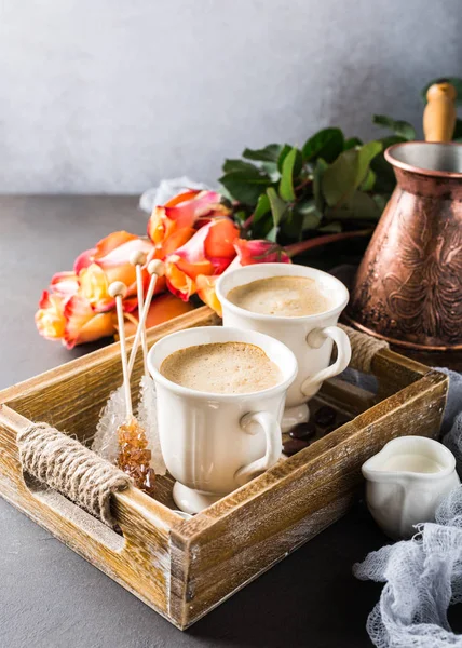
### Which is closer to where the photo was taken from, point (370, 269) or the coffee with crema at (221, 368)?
The coffee with crema at (221, 368)

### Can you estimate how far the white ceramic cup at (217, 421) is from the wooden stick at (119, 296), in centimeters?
Approx. 12.9cm

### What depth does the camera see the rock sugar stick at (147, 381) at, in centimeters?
Approx. 87.4cm

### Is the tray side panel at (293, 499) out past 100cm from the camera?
No

